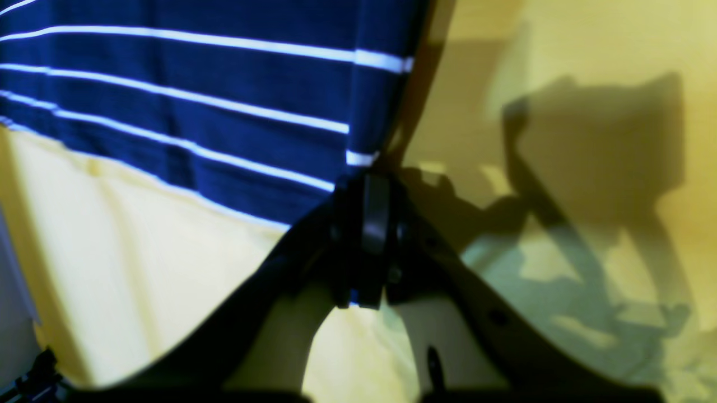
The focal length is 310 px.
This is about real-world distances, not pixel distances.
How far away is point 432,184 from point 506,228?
3.2 centimetres

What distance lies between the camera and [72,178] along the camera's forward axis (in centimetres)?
25.9

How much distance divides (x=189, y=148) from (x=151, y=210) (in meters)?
0.085

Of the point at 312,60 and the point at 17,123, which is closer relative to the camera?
the point at 312,60

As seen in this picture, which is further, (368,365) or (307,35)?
(368,365)

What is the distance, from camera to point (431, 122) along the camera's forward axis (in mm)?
111

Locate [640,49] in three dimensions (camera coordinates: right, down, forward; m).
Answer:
(0.073, -0.041, 0.079)

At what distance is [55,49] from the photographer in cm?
19.3

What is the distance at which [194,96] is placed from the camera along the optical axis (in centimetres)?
15.6

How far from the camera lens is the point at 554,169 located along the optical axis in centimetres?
9.9

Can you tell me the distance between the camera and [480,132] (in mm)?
105

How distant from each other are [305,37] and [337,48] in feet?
0.050

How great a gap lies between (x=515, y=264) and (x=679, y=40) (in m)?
0.081

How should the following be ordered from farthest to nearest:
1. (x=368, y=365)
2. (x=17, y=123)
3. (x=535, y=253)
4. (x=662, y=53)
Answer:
(x=17, y=123)
(x=368, y=365)
(x=535, y=253)
(x=662, y=53)

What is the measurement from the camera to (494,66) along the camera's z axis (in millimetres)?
96

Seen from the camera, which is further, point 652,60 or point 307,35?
point 307,35

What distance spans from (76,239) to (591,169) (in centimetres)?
41.1

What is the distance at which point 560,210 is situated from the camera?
103 mm

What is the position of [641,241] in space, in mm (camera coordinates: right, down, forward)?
(88, 12, 96)

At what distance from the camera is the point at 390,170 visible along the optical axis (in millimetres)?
120

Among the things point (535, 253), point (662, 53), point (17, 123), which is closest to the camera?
point (662, 53)

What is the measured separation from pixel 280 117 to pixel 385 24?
0.058m

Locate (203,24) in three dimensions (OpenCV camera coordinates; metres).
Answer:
(-0.074, -0.083, 0.139)
